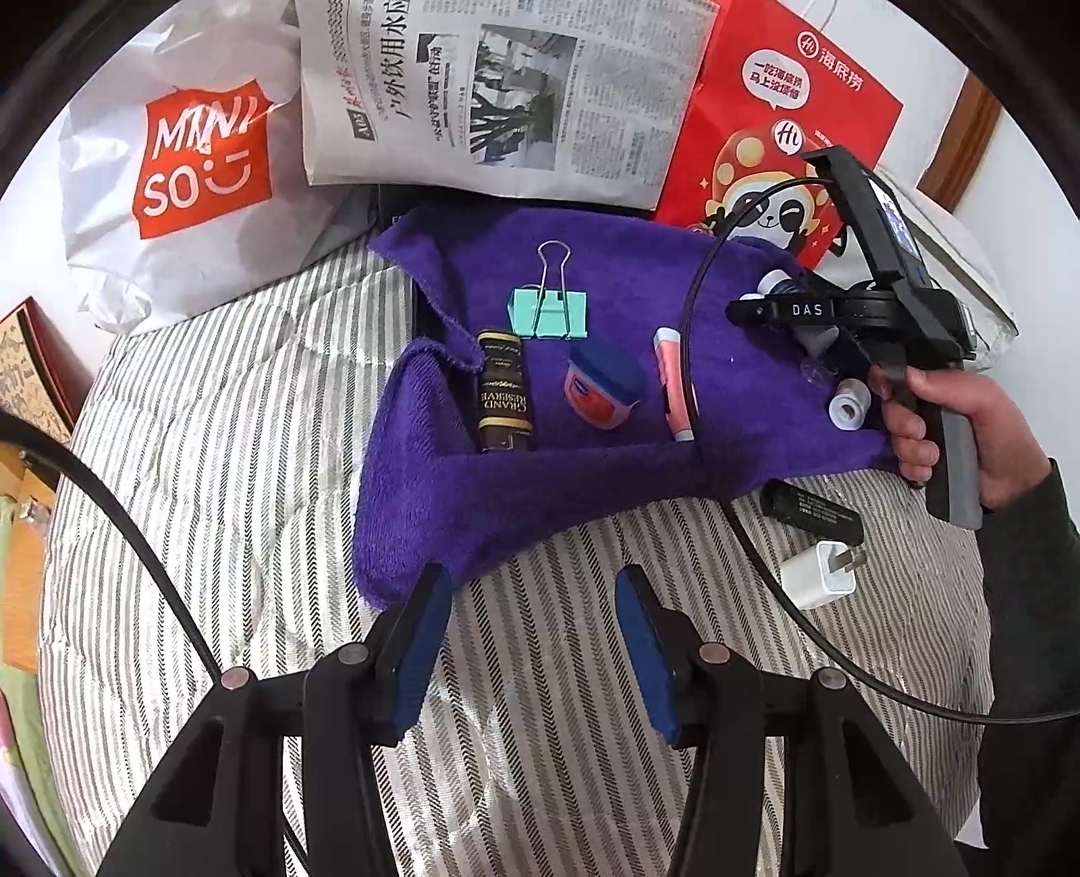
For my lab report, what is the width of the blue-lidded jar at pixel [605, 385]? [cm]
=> 3.5 centimeters
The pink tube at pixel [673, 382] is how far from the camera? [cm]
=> 20.5 centimeters
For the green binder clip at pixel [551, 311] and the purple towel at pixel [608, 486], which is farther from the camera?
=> the green binder clip
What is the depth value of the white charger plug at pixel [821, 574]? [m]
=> 0.146 meters
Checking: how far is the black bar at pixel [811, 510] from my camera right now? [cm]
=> 18.3 centimeters
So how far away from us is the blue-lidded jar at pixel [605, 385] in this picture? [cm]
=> 17.0 centimeters
